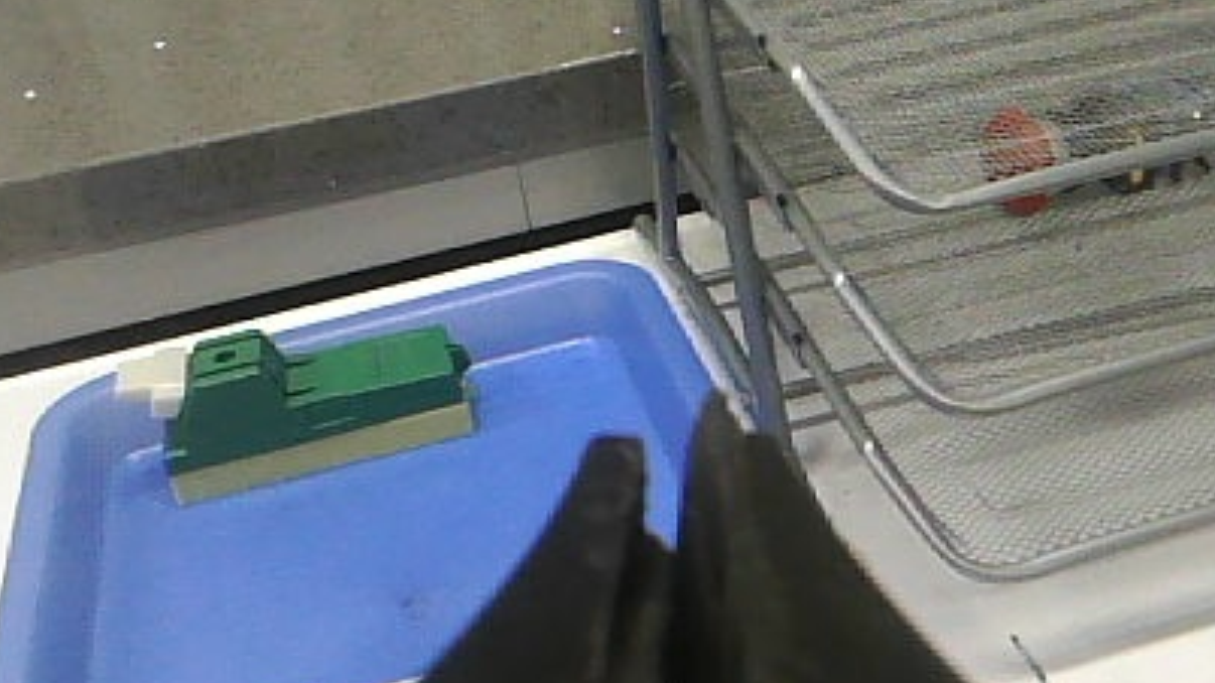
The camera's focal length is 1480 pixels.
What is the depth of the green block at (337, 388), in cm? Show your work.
Physical size ~ 11.7 cm
Endpoints: (168, 426), (466, 360)
Apparent size = sqrt((466 - 168)**2 + (426 - 360)**2) = 305 px
Distance = focal length * physical size / apparent size = 1480 * 11.7 / 305 = 56.8 cm
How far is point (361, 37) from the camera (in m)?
0.784
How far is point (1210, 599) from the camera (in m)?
0.480
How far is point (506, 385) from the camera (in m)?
0.637
